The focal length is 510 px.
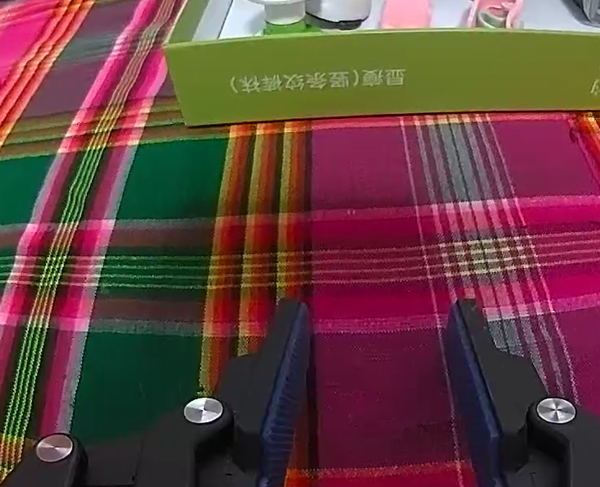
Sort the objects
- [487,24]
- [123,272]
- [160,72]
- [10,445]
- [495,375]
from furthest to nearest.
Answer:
[160,72], [487,24], [123,272], [10,445], [495,375]

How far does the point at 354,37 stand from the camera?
0.146 meters

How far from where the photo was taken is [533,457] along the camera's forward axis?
0.233 ft

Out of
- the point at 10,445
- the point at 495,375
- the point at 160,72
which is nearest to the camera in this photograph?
the point at 495,375

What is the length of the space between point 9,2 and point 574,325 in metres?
0.393

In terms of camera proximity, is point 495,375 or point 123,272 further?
point 123,272

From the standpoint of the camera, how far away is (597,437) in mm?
67

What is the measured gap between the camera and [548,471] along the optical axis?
6.8cm

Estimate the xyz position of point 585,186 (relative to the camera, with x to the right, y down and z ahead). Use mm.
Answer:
(93, -17, 147)

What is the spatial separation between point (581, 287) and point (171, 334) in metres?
0.115

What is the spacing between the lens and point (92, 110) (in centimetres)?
20.2

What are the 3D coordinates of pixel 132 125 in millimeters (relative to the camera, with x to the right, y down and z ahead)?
(-68, -45, 191)

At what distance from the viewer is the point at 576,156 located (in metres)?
0.154

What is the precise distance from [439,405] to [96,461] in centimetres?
7.8

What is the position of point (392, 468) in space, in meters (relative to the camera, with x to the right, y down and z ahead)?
(0.020, 0.052, 0.107)

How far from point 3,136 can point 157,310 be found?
13.2 centimetres

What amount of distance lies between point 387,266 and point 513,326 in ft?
0.127

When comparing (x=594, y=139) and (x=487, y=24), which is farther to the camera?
(x=487, y=24)

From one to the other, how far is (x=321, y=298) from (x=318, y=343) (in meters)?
0.014

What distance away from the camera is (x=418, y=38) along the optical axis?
145mm

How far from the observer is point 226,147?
0.176 meters

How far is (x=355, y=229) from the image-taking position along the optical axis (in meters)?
0.149

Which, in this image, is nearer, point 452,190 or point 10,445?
point 10,445
